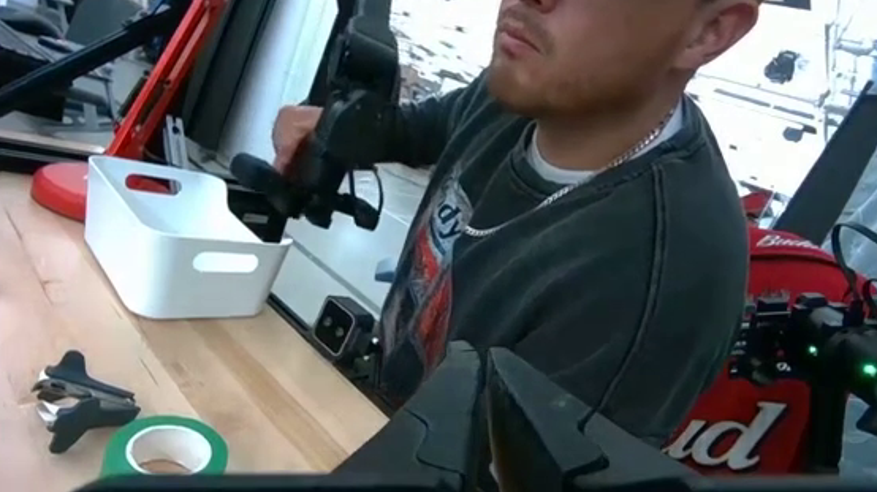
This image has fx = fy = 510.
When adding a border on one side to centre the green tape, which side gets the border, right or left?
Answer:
left
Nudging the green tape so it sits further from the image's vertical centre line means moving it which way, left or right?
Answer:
left
